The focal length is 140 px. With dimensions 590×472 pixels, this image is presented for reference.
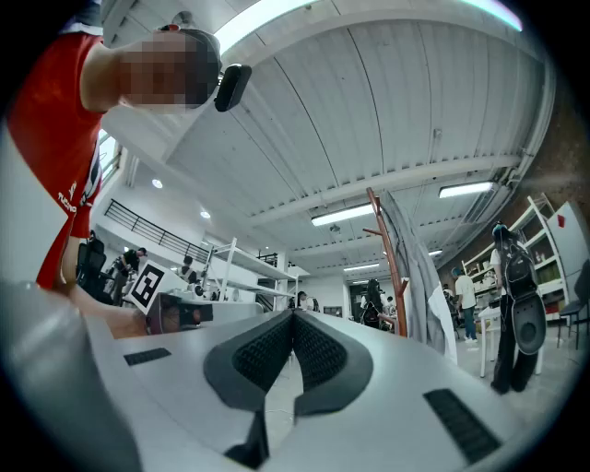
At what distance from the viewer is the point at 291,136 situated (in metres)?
1.490

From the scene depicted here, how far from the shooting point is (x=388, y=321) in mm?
419

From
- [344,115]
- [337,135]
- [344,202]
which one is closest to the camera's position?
[344,115]

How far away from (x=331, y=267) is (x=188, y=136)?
5213mm

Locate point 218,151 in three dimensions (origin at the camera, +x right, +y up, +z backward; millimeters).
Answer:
(-1076, 1200, -1642)

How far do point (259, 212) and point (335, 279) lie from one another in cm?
423.1

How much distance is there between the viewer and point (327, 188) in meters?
2.187

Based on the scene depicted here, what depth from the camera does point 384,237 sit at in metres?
0.558

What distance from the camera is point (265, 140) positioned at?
153.8 cm

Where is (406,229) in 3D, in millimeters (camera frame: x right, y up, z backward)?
(476, 33, -506)

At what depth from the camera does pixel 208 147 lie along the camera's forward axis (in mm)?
1562

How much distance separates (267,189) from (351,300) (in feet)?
19.747

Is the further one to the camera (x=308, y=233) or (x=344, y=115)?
(x=308, y=233)

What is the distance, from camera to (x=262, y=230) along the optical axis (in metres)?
3.297

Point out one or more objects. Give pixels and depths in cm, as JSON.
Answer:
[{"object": "stand", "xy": [388, 254], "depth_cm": 52.1}]

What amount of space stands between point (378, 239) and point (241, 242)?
405.4 centimetres

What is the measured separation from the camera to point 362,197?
7.503 ft

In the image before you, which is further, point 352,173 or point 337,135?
point 352,173
